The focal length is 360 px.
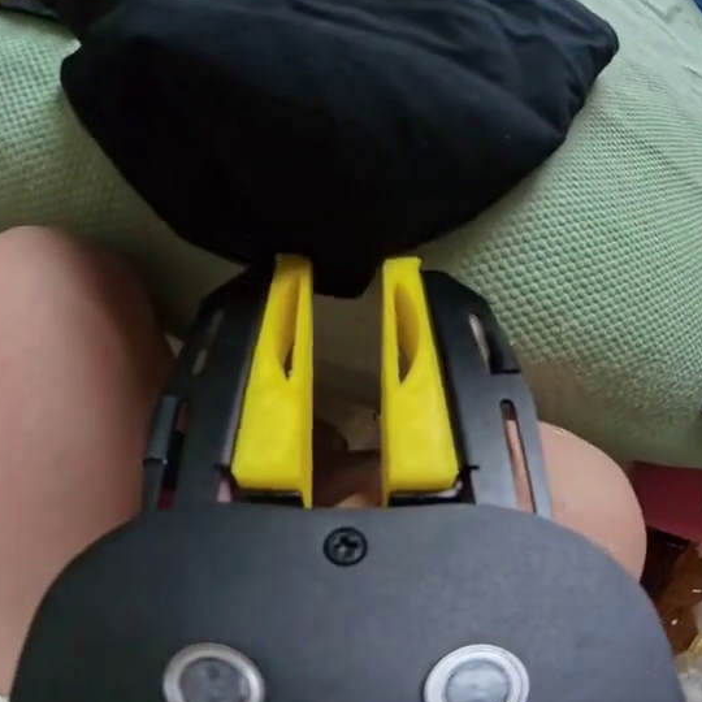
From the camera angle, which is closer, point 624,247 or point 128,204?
point 128,204

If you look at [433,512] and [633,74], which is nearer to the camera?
[433,512]

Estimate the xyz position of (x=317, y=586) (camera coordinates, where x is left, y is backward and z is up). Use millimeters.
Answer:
(5, -49, -35)

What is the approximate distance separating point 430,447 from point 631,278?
23.9 centimetres

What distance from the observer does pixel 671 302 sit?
0.214 meters

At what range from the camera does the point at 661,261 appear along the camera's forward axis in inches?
8.43

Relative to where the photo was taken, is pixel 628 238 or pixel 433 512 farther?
pixel 628 238

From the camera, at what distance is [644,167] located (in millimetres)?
223

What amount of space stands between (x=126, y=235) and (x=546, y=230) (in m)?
0.257

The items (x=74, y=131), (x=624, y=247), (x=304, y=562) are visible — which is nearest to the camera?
(x=304, y=562)

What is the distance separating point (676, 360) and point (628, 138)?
19.5 cm

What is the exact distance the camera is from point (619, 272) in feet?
0.682

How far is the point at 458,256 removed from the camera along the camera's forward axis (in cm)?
19.3

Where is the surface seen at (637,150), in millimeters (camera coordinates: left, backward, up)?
(-257, -224, 162)

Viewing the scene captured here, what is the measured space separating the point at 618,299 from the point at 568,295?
45 mm

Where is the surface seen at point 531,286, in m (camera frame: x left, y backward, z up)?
(-0.109, -0.199, 0.035)

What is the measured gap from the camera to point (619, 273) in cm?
20.8

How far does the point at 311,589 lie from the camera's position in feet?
0.159

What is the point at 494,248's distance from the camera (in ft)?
0.643

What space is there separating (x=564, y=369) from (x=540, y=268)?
0.071 metres

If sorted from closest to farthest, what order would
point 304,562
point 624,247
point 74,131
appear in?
point 304,562 < point 74,131 < point 624,247

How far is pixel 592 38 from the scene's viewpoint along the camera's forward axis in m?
0.180

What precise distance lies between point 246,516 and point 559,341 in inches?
8.49
